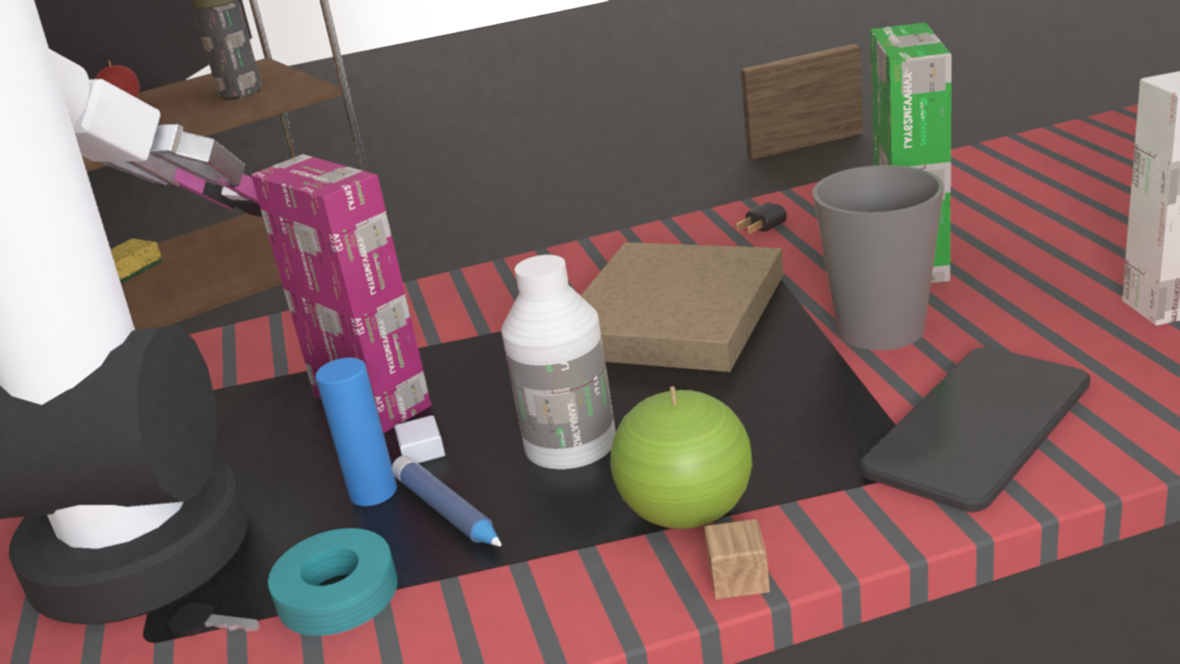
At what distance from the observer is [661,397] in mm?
655

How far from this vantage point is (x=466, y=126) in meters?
3.88

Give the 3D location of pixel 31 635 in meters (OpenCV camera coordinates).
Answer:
(-0.312, 0.170, 0.662)

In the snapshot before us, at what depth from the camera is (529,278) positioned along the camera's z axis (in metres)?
0.69

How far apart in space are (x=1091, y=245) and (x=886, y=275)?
0.23m

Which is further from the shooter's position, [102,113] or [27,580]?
[102,113]

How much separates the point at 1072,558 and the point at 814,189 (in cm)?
111.7

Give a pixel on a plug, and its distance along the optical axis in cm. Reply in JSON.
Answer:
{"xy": [763, 218], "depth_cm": 99.9}

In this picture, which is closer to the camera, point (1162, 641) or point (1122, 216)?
point (1122, 216)

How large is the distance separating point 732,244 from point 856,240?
0.23m

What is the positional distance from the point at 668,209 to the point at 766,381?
2.26m

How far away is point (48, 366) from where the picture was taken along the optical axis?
61.8 cm

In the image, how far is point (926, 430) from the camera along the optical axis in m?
0.70

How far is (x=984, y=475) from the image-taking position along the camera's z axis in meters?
0.66

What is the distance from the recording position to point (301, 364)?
908 mm

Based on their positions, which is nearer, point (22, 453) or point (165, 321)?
point (22, 453)

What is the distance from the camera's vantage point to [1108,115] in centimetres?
113.6

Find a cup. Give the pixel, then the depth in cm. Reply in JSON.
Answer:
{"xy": [879, 251], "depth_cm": 76.4}

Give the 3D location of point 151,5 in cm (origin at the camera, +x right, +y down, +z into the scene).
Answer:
(-176.8, -131.4, 477.3)
